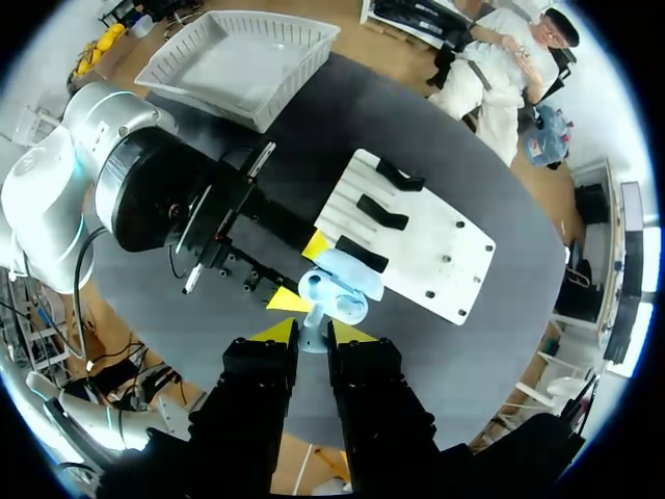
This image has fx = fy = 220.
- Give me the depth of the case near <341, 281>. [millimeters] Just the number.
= 141
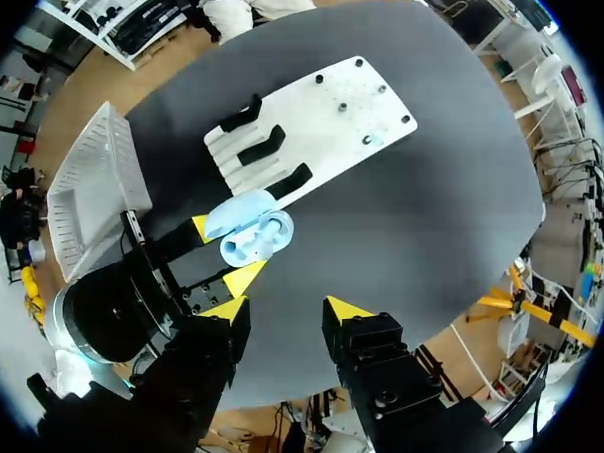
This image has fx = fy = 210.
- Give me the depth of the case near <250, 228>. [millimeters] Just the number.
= 127
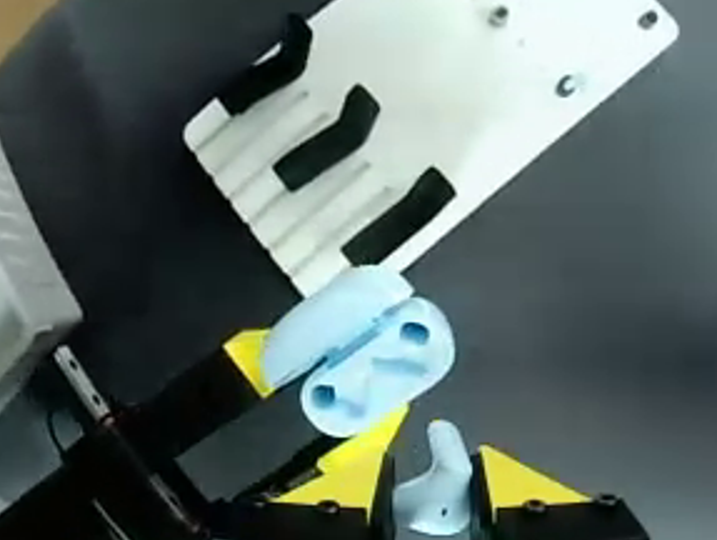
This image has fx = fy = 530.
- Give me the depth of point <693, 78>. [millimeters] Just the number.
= 281
